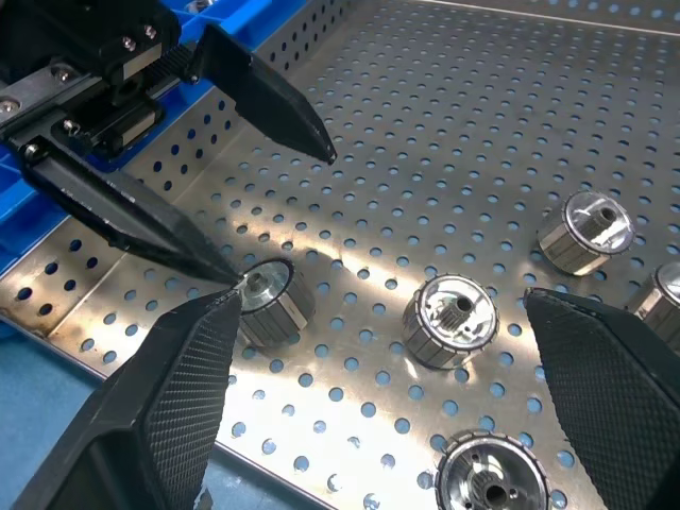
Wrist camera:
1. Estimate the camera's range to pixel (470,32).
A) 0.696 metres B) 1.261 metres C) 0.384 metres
C)
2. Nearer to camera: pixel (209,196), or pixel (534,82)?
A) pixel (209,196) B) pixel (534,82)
A)
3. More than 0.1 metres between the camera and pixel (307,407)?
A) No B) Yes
B)
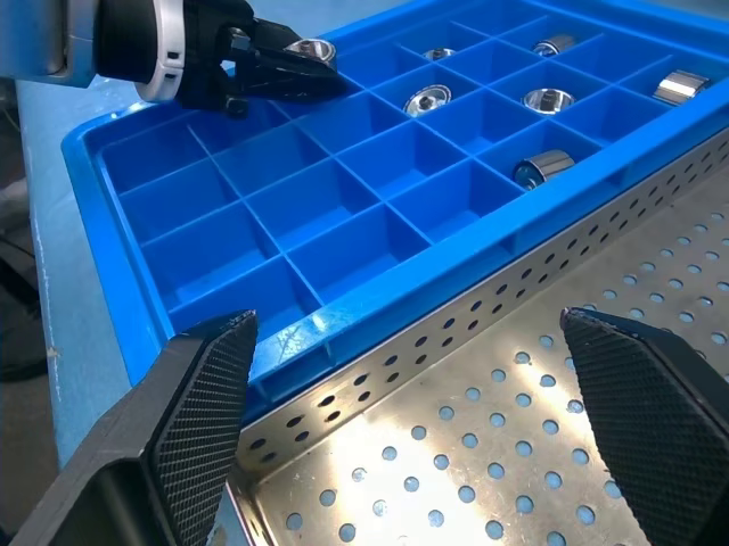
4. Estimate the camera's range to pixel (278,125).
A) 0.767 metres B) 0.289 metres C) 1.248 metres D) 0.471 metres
B)
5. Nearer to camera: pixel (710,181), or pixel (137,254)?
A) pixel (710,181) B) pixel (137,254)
B)
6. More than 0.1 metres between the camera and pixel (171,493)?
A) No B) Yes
A)
